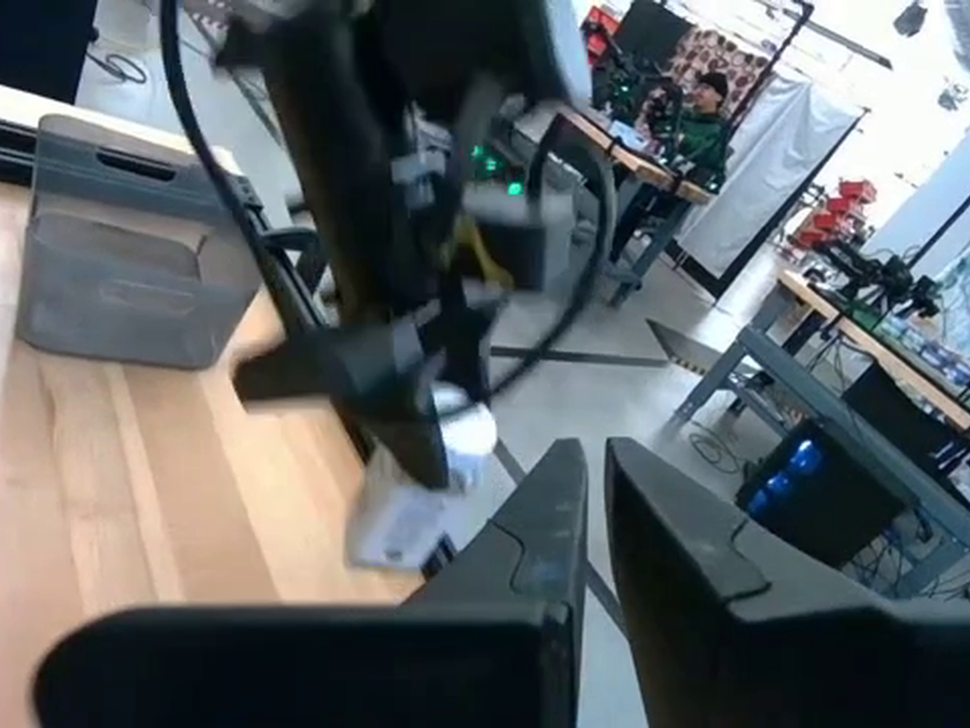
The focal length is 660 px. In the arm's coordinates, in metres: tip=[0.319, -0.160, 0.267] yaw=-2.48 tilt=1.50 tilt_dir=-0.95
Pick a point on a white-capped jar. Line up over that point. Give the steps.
White-capped jar: at (459, 433)
Where the gripper would land: below the image
Error right in the image ≈ 0.018 m
Error up in the image ≈ 0.189 m
Image right, in the arm's axes = (cos(yaw), sin(yaw)) = (cos(-2.48), sin(-2.48)) = (-0.789, -0.614)
Image up, in the arm's axes = (-sin(yaw), cos(yaw)) = (0.614, -0.789)
Move = error right × image right + error up × image up = 0.018 × (-0.789, -0.614) + 0.189 × (0.614, -0.789) = (0.102, -0.160) m
New position = tip + move = (0.319, -0.160) + (0.102, -0.160) = (0.421, -0.320) m
Distance to move = √(0.102² + (-0.160)²) = 0.190 m
Lined up before the move (within 0.02 m)? 0.190 ≥ 0.02, so no
